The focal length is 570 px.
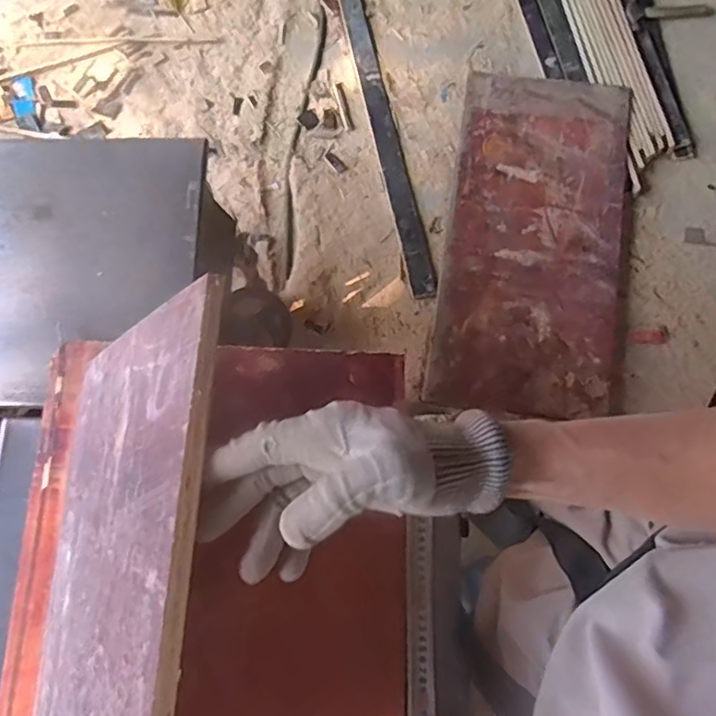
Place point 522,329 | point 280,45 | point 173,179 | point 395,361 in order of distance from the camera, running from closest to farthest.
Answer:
point 395,361 → point 173,179 → point 522,329 → point 280,45

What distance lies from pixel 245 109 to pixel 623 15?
1.166 m

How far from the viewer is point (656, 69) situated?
5.444ft

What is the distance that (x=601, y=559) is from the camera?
453mm

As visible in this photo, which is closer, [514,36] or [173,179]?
[173,179]

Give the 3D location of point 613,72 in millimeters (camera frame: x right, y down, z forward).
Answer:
(751, -843, 1640)

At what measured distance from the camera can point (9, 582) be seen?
2.382ft

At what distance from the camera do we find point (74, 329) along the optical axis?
76.3 centimetres

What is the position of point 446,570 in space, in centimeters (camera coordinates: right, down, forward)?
(9.8, 23.5, 65.6)

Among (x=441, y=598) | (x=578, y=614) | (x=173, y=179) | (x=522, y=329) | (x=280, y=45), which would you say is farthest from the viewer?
(x=280, y=45)

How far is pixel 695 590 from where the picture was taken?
369 mm

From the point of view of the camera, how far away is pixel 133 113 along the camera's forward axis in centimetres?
161.9

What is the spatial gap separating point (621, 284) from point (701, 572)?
1.316 meters

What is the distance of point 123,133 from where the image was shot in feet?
5.285

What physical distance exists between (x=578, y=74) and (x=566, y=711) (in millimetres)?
1772

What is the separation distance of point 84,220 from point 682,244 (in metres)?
1.525

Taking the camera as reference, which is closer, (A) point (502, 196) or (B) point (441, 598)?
(B) point (441, 598)

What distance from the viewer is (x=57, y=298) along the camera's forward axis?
0.777 m

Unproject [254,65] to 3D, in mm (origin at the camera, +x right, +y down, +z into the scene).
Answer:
(-310, -872, 1659)

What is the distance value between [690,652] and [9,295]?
2.739ft

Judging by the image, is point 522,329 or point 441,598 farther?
point 522,329

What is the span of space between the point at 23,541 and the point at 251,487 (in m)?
0.511

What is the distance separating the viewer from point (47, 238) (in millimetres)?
792
